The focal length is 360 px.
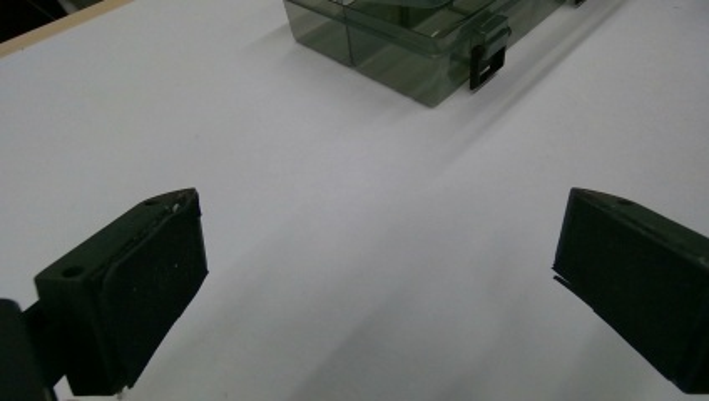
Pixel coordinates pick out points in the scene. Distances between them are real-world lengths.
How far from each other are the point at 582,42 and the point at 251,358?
0.252 m

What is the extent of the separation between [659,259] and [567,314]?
0.230 feet

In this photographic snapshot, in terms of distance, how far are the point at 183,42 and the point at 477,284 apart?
0.914 feet

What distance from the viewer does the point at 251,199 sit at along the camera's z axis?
0.574 feet

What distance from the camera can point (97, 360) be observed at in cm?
6.0

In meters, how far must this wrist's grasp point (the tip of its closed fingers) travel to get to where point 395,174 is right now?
0.065

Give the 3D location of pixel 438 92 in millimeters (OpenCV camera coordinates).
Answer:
(45, -57, 192)

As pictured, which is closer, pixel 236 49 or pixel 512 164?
pixel 512 164

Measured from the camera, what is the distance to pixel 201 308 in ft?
0.471

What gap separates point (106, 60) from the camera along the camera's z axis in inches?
10.92

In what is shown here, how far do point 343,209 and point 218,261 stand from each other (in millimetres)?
59

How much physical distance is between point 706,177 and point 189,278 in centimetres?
20.3

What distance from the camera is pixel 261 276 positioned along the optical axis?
14.9 cm

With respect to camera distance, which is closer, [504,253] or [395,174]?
[504,253]

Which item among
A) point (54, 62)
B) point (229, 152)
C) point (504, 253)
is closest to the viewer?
point (504, 253)

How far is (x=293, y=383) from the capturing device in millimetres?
123

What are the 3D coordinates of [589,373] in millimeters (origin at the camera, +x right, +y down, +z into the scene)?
(75, 56, 115)

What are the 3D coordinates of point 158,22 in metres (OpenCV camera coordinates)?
(-0.168, -0.153, 0.309)

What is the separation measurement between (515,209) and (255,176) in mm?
124

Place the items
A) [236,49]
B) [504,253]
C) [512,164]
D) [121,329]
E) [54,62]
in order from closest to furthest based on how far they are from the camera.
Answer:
[121,329] < [504,253] < [512,164] < [236,49] < [54,62]

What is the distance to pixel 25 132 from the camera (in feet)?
0.757

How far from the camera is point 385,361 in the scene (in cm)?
12.4

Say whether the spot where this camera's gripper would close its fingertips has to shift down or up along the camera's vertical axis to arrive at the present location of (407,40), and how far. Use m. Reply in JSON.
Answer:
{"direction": "up", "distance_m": 0.080}

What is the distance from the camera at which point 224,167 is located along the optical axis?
190 mm

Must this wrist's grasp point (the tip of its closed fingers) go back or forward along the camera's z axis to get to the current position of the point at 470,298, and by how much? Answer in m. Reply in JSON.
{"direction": "forward", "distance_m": 0.023}

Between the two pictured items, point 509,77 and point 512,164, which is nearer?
point 512,164

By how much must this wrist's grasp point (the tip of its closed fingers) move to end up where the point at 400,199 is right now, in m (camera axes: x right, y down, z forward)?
(0.011, -0.002, 0.053)
